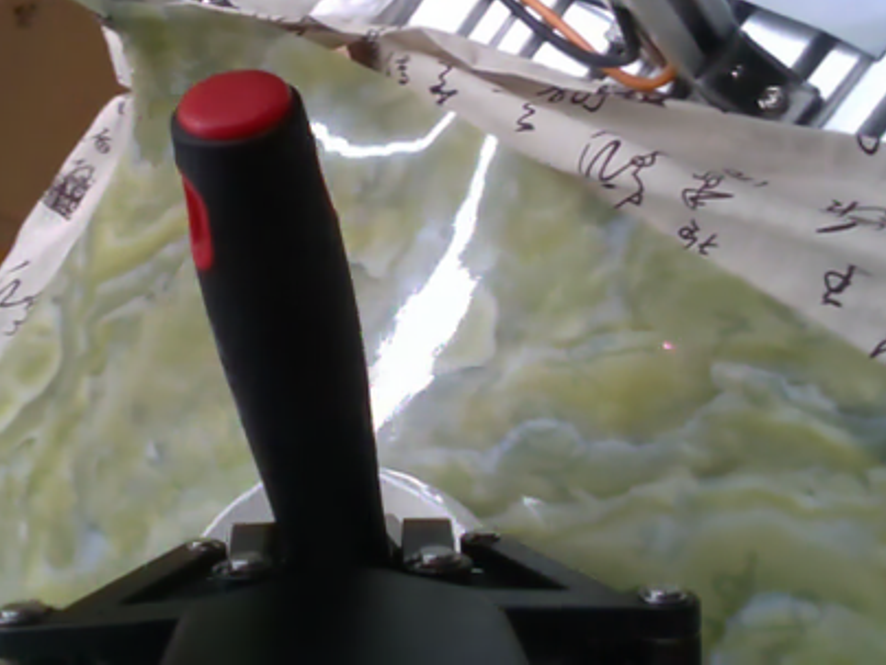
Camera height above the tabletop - 44 cm
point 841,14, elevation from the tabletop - 0 cm
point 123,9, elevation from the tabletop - 7 cm
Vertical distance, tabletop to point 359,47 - 2 cm
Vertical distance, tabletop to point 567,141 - 3 cm
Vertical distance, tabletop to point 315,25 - 3 cm
